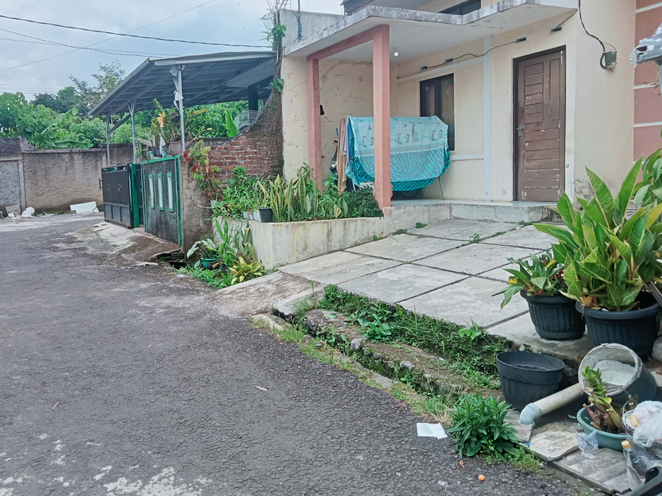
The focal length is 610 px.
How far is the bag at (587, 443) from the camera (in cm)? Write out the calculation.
Opposite edges: (593, 431), (593, 458)
Real span ≈ 13.4 cm
Apparent span = 458 - 431 = 27 px
Depth = focal length × real span / apparent span = 610 × 13.4 / 27 = 302.7 cm
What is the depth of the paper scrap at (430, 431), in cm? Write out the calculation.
Opposite edges: (417, 433), (446, 433)
Real span ≈ 16.2 cm
Apparent span = 446 - 417 = 29 px
Depth = focal length × real span / apparent span = 610 × 16.2 / 29 = 340.8 cm
